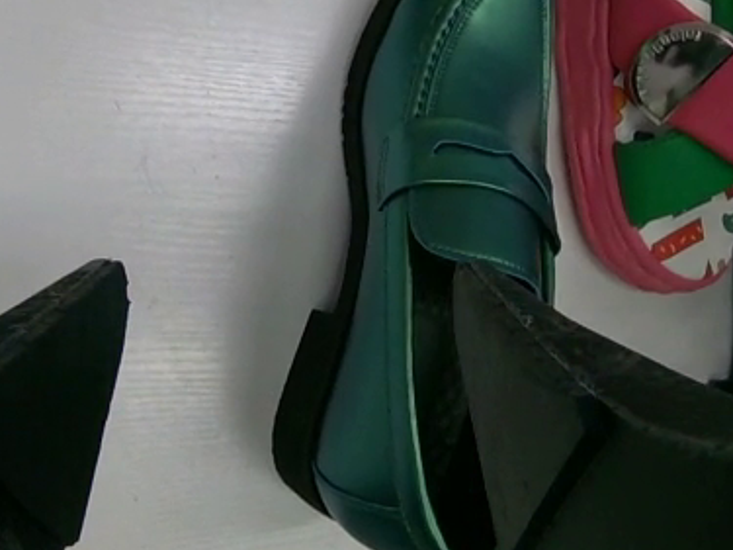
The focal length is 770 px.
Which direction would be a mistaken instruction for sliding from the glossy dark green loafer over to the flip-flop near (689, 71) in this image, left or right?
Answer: Left
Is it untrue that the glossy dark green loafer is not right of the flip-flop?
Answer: No
